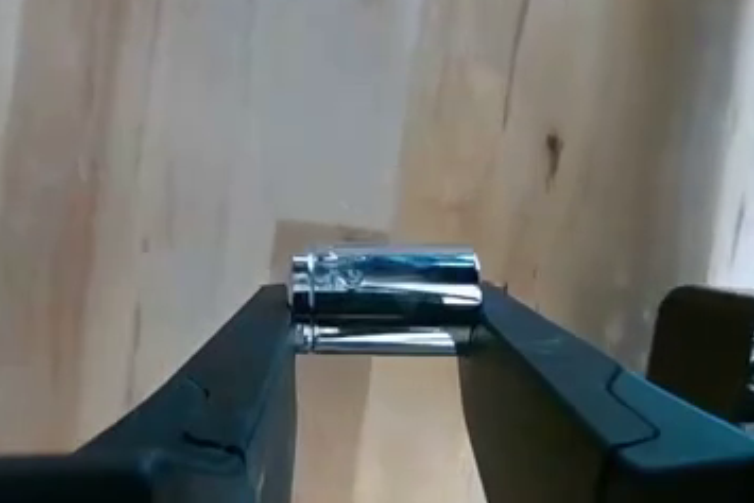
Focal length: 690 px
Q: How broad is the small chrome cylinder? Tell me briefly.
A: 1.5 centimetres, roughly.
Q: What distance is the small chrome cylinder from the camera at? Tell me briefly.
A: Its depth is about 9.4 centimetres.
